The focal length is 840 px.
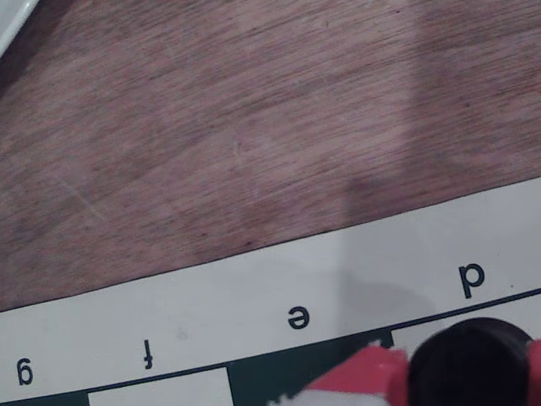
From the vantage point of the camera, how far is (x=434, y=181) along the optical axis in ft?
0.56

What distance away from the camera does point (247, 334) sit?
0.578ft

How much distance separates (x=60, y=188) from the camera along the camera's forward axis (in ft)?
0.67

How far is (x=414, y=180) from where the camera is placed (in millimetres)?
174

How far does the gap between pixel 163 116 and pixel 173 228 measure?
0.093ft

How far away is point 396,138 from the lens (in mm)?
177

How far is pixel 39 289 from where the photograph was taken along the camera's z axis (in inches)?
7.81

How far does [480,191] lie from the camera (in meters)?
0.17

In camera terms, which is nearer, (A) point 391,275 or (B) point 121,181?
(A) point 391,275

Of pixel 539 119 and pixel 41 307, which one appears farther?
pixel 41 307

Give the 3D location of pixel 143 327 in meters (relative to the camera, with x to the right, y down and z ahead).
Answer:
(-0.030, 0.028, 0.185)

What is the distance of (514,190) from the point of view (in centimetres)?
16.5

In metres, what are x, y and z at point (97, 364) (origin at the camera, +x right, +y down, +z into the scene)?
(-0.042, 0.037, 0.186)

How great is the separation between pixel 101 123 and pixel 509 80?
0.330 ft

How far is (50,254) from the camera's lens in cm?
20.0

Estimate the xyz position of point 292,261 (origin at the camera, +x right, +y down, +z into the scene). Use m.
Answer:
(0.005, 0.012, 0.177)

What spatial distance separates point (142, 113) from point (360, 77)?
5.5 cm

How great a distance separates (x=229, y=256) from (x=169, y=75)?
50mm

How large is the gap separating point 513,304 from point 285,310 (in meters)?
0.05

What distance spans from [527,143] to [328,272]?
50 mm
